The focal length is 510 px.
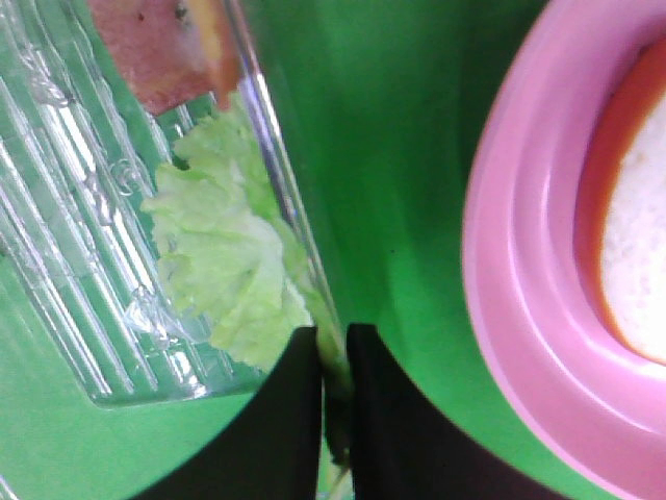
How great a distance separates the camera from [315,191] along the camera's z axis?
0.161 meters

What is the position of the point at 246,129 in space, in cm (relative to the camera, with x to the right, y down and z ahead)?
(-2.5, -2.8, 15.0)

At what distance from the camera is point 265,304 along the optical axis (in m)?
0.171

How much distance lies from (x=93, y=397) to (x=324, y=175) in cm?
14.2

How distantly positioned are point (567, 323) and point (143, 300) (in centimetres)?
14.4

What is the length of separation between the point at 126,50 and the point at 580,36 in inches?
4.63

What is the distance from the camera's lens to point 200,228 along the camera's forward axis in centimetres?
16.4

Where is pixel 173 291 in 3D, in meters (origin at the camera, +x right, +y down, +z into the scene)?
(-0.056, 0.023, 0.182)

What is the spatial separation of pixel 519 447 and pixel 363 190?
12.0 cm

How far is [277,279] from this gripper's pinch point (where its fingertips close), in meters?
0.050

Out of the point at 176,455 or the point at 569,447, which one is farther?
the point at 176,455

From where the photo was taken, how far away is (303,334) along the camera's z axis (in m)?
0.110

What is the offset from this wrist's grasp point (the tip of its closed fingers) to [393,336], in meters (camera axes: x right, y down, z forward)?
(0.022, 0.007, 0.062)

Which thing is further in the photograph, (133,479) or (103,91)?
(133,479)

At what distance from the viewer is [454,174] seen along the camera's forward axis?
0.153 meters

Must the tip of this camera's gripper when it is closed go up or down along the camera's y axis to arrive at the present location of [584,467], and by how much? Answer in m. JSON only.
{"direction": "down", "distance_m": 0.040}

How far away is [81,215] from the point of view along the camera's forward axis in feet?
0.582

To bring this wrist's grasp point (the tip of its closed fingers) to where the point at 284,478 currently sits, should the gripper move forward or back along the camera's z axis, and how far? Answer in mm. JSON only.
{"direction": "back", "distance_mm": 58}

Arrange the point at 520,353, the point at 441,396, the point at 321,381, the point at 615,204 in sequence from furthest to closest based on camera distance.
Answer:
the point at 441,396, the point at 520,353, the point at 615,204, the point at 321,381

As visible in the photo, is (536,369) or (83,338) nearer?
(536,369)

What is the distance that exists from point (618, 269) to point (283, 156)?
97mm

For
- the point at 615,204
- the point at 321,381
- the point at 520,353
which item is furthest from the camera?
the point at 520,353

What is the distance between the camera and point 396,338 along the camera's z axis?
18.2cm

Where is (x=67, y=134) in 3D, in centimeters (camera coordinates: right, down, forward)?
(-8.4, -2.9, 16.5)

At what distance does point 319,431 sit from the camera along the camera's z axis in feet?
0.352

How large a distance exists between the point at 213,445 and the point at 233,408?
0.145 m

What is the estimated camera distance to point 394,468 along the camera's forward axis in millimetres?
65
